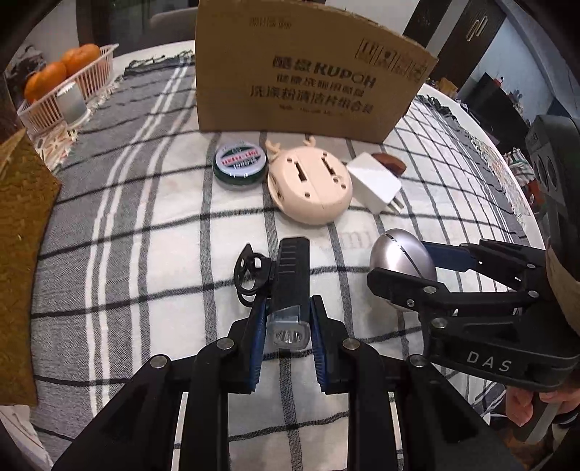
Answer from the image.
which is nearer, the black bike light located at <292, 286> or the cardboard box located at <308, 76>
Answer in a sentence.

That would be the black bike light.

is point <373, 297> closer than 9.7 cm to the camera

no

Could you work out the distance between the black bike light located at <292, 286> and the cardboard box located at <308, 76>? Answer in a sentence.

The distance is about 18.3 cm.

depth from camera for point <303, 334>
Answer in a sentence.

It's about 10.5 cm away.

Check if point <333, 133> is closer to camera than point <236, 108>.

no

